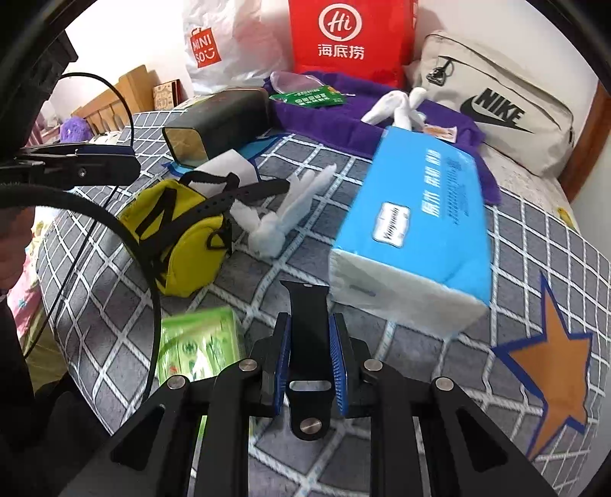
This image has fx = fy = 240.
Say the depth of point (x=215, y=357). Measure in cm. Format: JSON
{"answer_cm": 11.0}

Is point (x=221, y=78) out past 19 centimetres from the camera? Format: JSON
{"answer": true}

What's the distance to point (x=350, y=143) from the camera position in cm? Format: JSON
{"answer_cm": 23.3}

How far is point (x=299, y=197) from me, looking through this camera in cm? Format: JSON
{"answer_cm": 16.9}

Guess how far point (x=365, y=324) is from the lens. Measure in cm. Format: JSON
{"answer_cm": 14.1}

Does point (x=348, y=130) sit beyond the 10 centimetres mark from the camera? Format: JSON
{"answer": true}

How far off is point (x=498, y=328) from point (x=215, y=357) in cm? Format: JSON
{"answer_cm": 19.2}

